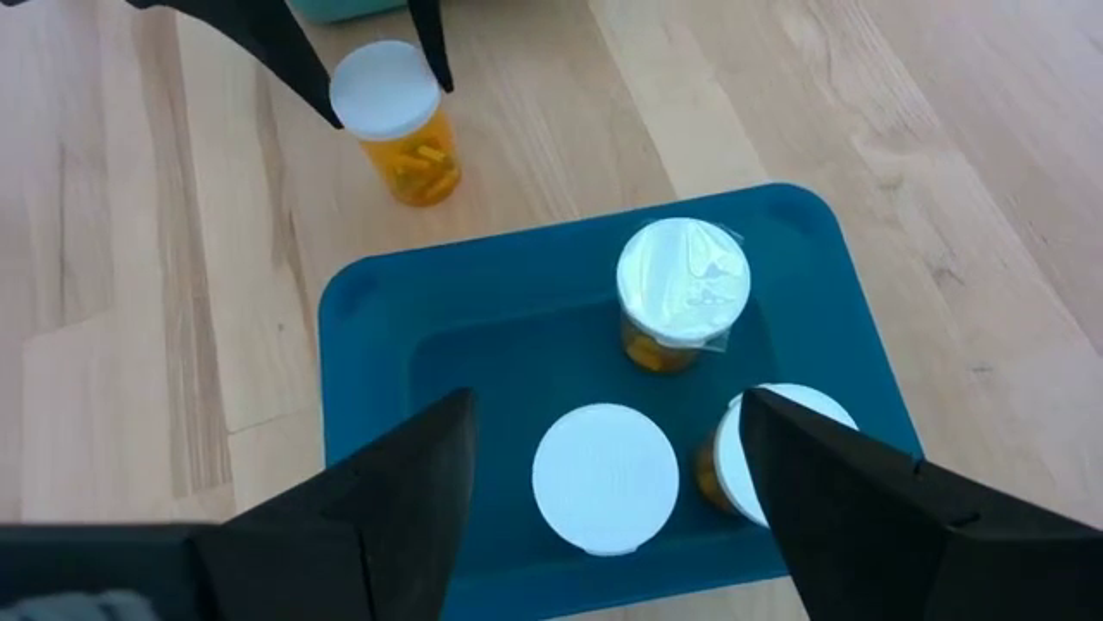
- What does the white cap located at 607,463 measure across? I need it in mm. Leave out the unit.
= 44
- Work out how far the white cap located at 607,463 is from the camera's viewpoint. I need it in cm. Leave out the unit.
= 17.0
